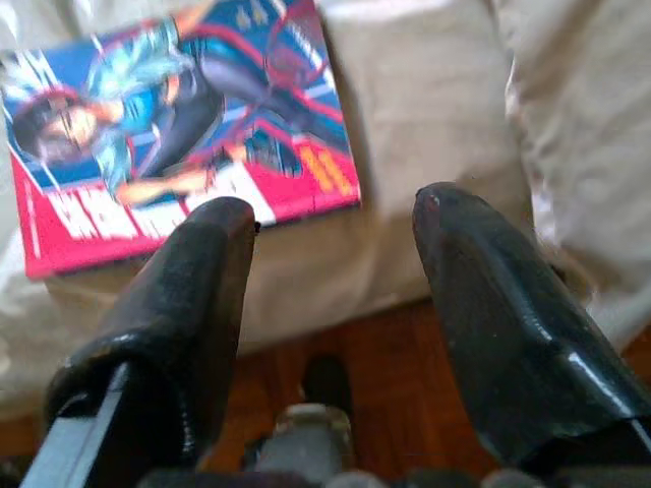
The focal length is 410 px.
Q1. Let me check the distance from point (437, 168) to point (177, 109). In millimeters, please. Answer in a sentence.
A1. Going straight from point (437, 168) to point (177, 109) covers 172 millimeters.

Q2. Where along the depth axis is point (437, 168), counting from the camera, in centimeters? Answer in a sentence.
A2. Point (437, 168) sits 24.8 centimeters from the camera.

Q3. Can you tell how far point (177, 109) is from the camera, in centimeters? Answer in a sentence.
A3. From the lens, point (177, 109) is about 26.5 centimeters away.

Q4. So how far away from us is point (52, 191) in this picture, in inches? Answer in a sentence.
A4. The distance from the camera to point (52, 191) is 10.4 inches.

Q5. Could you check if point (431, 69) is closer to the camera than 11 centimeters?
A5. Nope.

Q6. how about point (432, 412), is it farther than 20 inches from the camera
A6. Yep.

